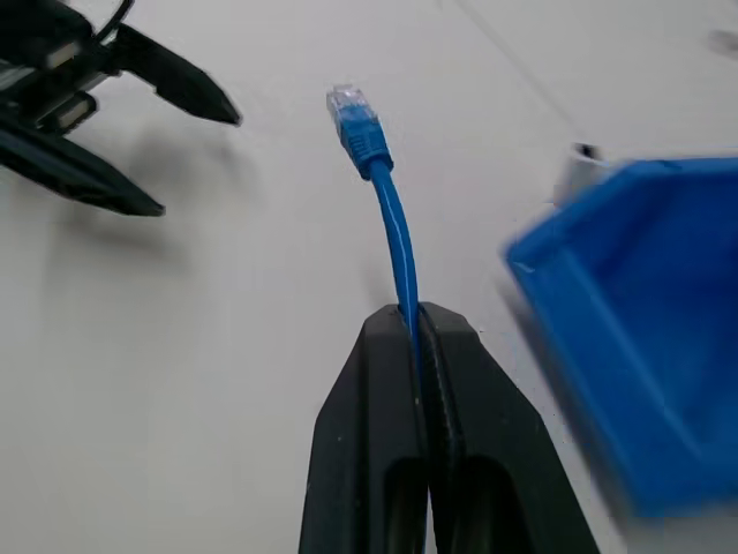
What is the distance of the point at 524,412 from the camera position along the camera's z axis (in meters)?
0.065

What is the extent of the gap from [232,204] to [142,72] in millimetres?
84

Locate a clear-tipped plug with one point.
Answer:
(352, 117)

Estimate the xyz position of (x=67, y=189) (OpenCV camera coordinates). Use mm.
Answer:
(-129, -38, 198)

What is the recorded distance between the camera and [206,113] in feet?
0.818

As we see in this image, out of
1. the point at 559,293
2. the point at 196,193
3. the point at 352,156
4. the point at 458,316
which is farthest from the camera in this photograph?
the point at 196,193

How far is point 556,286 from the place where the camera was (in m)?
0.185

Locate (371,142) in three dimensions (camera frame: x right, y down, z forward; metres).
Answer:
(0.003, -0.035, 0.118)

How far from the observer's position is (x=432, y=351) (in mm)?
75

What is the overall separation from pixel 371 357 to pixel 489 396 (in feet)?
0.061

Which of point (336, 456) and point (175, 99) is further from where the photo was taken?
point (175, 99)

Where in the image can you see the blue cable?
[392, 232]

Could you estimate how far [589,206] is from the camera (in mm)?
179

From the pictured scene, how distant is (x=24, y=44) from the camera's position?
19.3 cm

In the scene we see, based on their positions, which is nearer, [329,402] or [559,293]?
[329,402]

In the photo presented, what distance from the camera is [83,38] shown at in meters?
0.212

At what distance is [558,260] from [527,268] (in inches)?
0.52

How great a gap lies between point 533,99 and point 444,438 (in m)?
0.381

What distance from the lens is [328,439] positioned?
0.064 m
